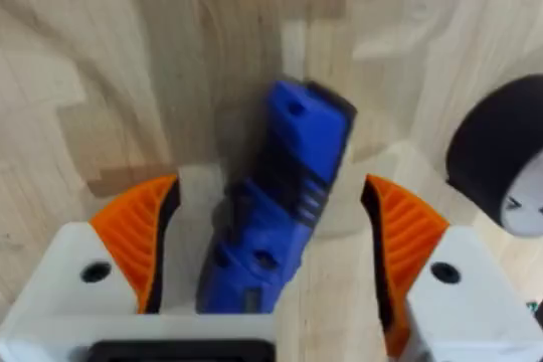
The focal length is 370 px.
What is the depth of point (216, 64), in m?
0.17
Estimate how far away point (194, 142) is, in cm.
18.8
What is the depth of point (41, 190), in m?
0.18
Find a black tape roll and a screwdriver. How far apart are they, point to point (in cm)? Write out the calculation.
Black tape roll: at (518, 151), depth ~ 19.0 cm
Screwdriver: at (277, 191), depth ~ 17.9 cm
Difference in the image plane ~ 12.7 cm
Depth difference = 19.0 - 17.9 = 1.1 cm
Distance = sqrt(difference in the image plane**2 + depth difference**2) = sqrt(12.7**2 + 1.1**2) = 12.7 cm
